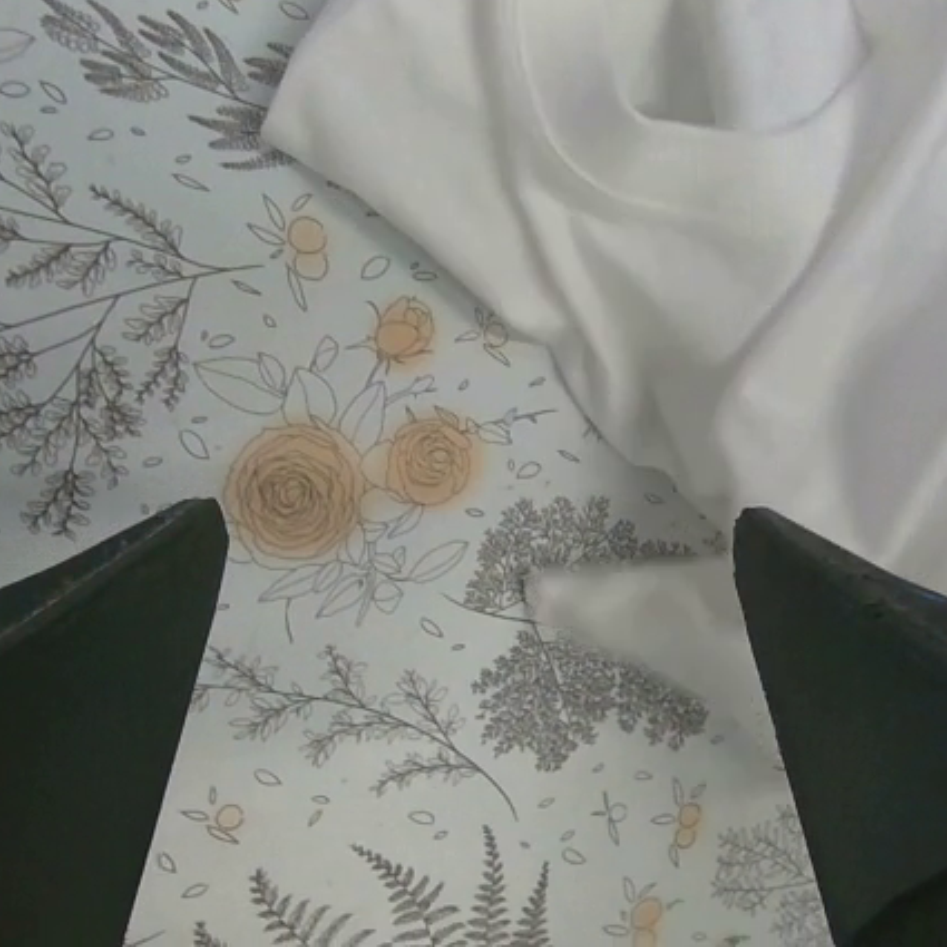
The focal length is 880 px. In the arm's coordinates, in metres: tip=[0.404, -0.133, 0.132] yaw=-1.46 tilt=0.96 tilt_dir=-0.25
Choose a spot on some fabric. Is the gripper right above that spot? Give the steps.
Fabric: pixel (662, 836)
Where the gripper would land: (306, 483)
Error right in the picture ≈ 0.129 m
Error up in the picture ≈ -0.129 m
Picture right, in the arm's axes = (cos(yaw), sin(yaw)) = (cos(-1.46), sin(-1.46)) = (0.111, -0.994)
Picture up, in the arm's axes = (-sin(yaw), cos(yaw)) = (0.994, 0.111)
Move = error right · picture right + error up · picture up = 0.129 · (0.111, -0.994) + (-0.129) · (0.994, 0.111) = (-0.114, -0.143) m
Target = tip + move = (0.404, -0.133) + (-0.114, -0.143) = (0.290, -0.276) m
Distance to move = √((-0.114)² + (-0.143)²) = 0.183 m
Lined up (within 0.02 m)? 0.183 ≥ 0.02, so no
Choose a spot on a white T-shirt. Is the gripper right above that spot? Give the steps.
White T-shirt: pixel (854, 246)
Where the gripper would land: (306, 483)
Error right in the picture ≈ 0.132 m
Error up in the picture ≈ 0.066 m
Picture right, in the arm's axes = (cos(yaw), sin(yaw)) = (cos(-1.46), sin(-1.46)) = (0.111, -0.994)
Picture up, in the arm's axes = (-sin(yaw), cos(yaw)) = (0.994, 0.111)
Move = error right · picture right + error up · picture up = 0.132 · (0.111, -0.994) + 0.066 · (0.994, 0.111) = (0.080, -0.124) m
Target = tip + move = (0.404, -0.133) + (0.080, -0.124) = (0.484, -0.257) m
Distance to move = √(0.080² + (-0.124)²) = 0.148 m
Lined up (within 0.02 m)? 0.148 ≥ 0.02, so no
